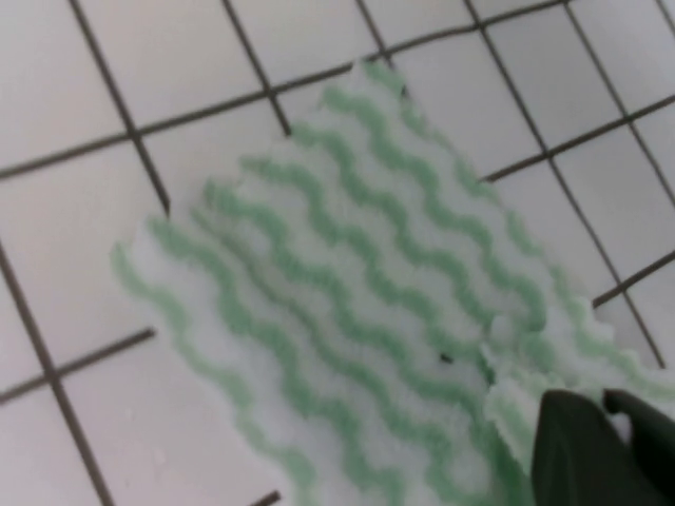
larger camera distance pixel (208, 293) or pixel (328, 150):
pixel (328, 150)
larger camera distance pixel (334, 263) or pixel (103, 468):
pixel (334, 263)
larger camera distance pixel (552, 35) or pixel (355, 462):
pixel (552, 35)
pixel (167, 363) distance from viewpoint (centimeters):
15.6
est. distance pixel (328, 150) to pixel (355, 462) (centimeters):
8.6
